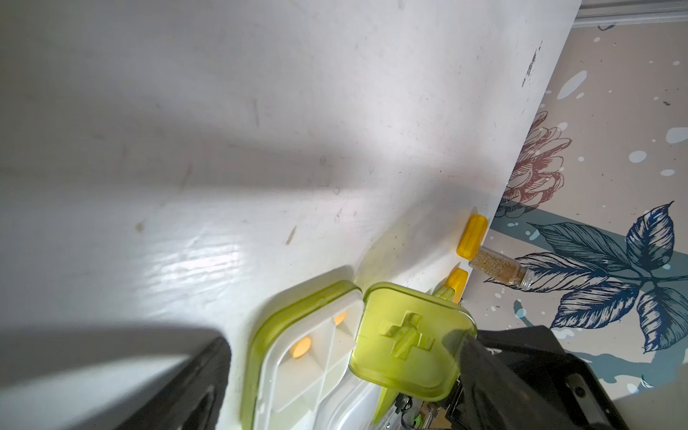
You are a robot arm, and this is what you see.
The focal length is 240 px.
How much more distant from the viewpoint is the spice jar at (499, 266) than the spot at (119, 254) (cm)?
=> Measured from the camera, the spice jar at (499, 266) sits behind the spot at (119, 254) by 46.3 cm.
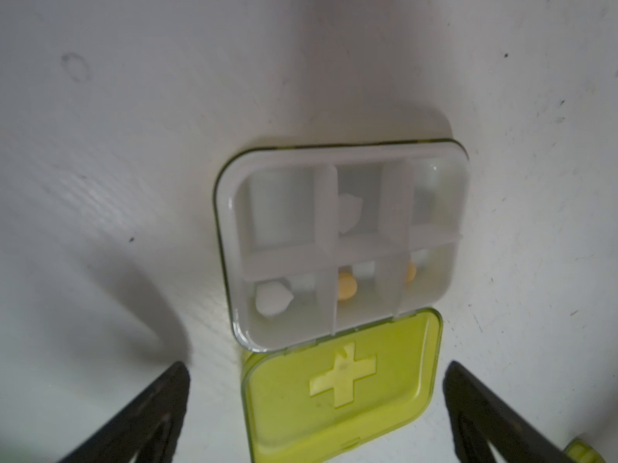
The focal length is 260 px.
How much more distant from the viewpoint is the spot at (441, 122) than the spot at (269, 56) (cm)?
=> Measured from the camera, the spot at (441, 122) sits behind the spot at (269, 56) by 2.6 cm.
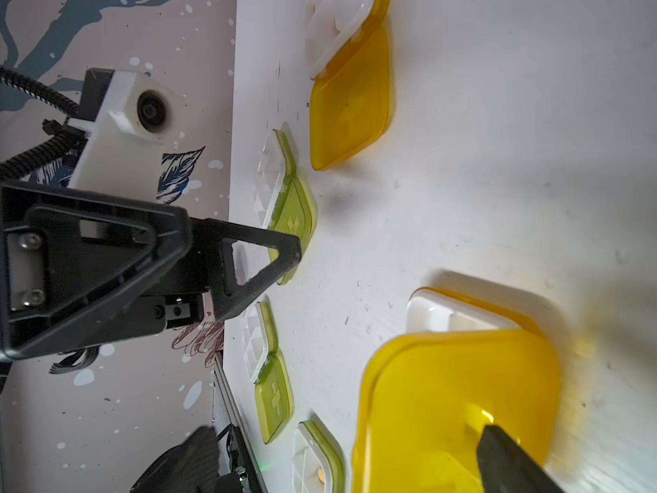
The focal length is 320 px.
How much more distant from the viewpoint is the spot at (172, 73) than the spot at (545, 219) (cm)?
=> Measured from the camera, the spot at (172, 73) sits behind the spot at (545, 219) by 47.3 cm.
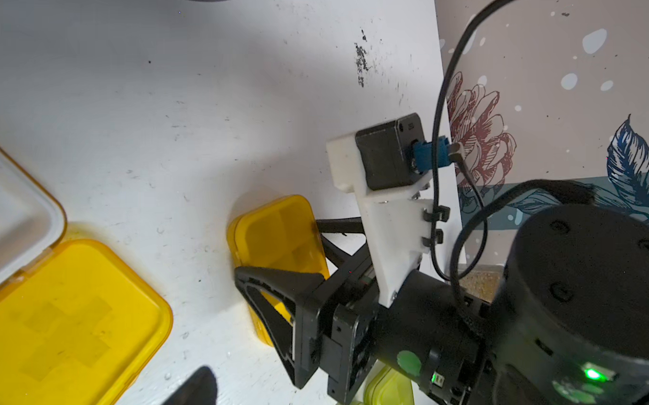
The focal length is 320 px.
How much more distant from the viewpoint is the spot at (309, 104) than the open orange pillbox at (45, 343) (cm)?
=> Measured from the camera, the spot at (309, 104) sits behind the open orange pillbox at (45, 343) by 14.3 cm.
